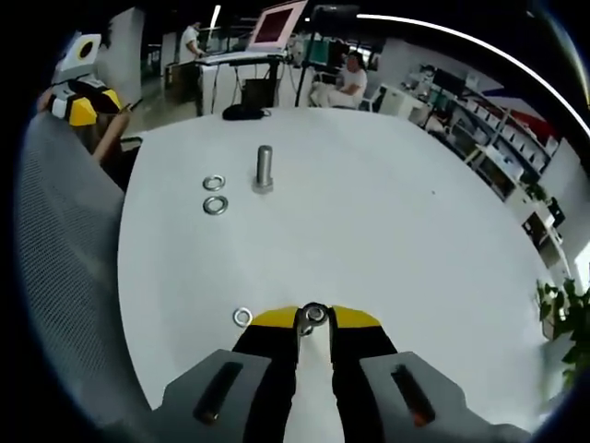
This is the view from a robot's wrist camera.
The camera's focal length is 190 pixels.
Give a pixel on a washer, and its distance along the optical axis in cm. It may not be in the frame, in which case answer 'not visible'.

(316,314), 12 cm

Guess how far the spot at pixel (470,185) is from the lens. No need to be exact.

The depth of the spot at pixel (470,185) is 53 cm.

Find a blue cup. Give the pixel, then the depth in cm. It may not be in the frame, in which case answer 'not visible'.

not visible

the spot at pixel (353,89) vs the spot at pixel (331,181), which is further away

Given the spot at pixel (353,89) and the spot at pixel (331,181), the farther one from the lens is the spot at pixel (353,89).

